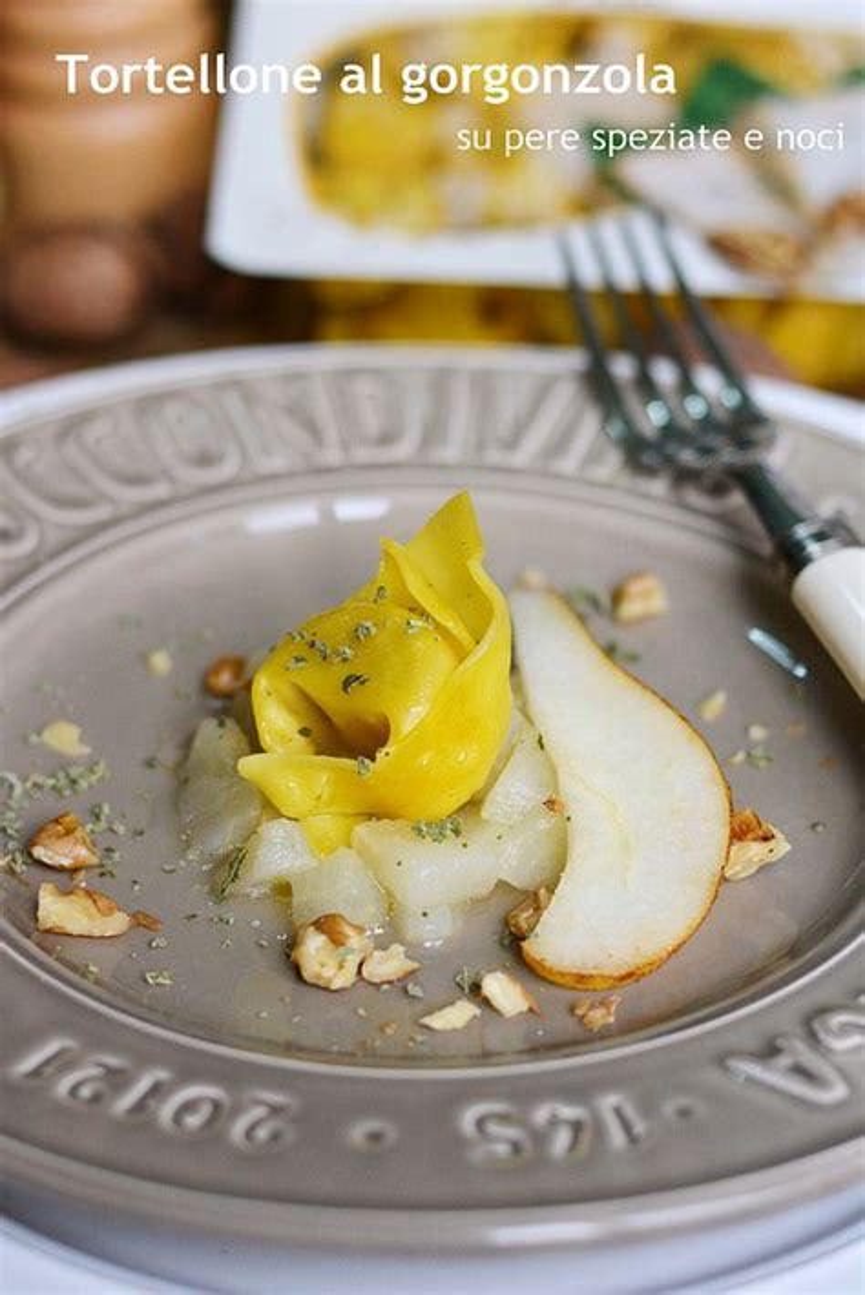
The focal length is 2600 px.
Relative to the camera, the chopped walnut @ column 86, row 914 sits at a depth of 47.4 cm.
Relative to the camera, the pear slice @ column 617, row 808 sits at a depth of 49.0 cm.
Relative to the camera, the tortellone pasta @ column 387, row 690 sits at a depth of 49.1 cm.
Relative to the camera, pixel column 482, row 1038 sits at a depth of 45.6 cm.
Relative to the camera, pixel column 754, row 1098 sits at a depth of 43.1 cm.
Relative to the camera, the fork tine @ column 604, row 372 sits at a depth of 64.8 cm.
